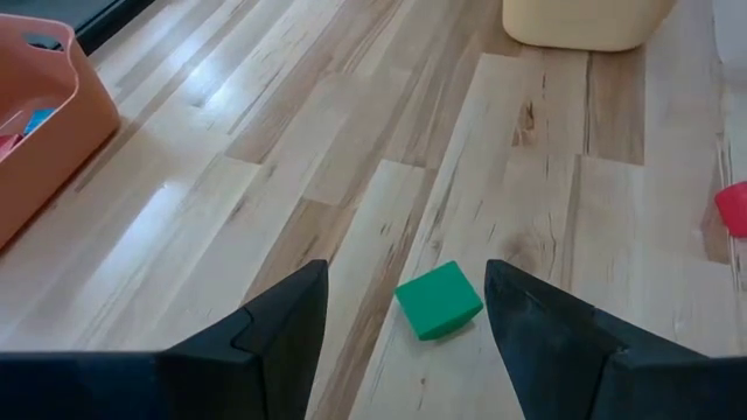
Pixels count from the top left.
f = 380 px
Is it true or false that the red block at (727, 205) lies on the side of the small green block at (439, 299) opposite the right? false
Which way should the red block at (727, 205) slide to reach the nearer side edge of the photo, right or left? right
If detections are sorted by top-left-origin y in ascending order, which comes first, the small green block at (439, 299) or the red block at (727, 205)? the red block
Which side, right or left, should the arm veer to deliberately nudge the orange bin at (48, 77)? left
